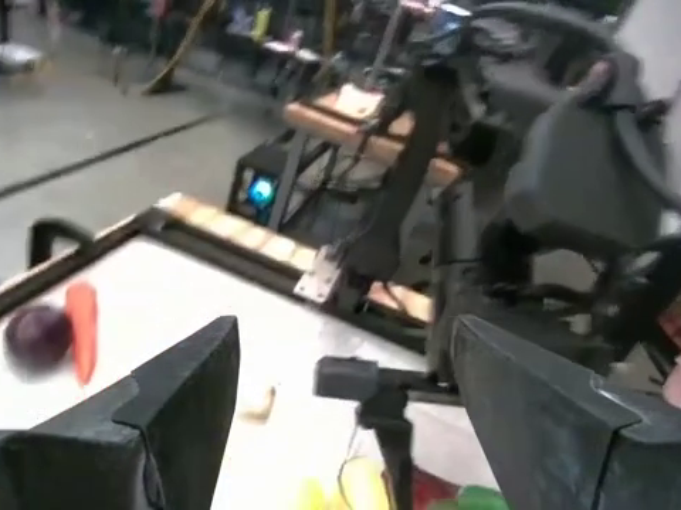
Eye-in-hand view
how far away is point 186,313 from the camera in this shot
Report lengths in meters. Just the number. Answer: 0.619
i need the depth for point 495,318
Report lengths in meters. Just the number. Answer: 0.251
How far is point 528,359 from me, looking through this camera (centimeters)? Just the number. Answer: 8.3
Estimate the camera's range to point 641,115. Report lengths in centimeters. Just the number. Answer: 20.6
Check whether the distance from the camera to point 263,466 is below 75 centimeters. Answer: Yep.
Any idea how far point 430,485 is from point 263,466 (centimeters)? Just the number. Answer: 16.9
